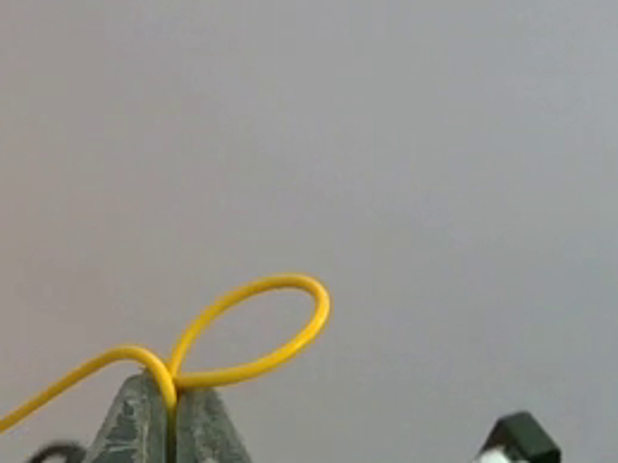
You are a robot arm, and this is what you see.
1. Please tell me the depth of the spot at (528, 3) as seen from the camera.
About 0.789m
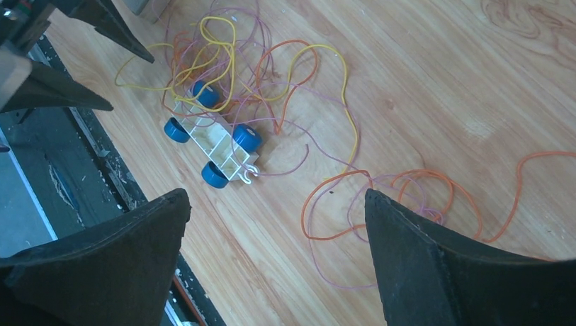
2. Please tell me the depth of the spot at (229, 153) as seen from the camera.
About 0.283m
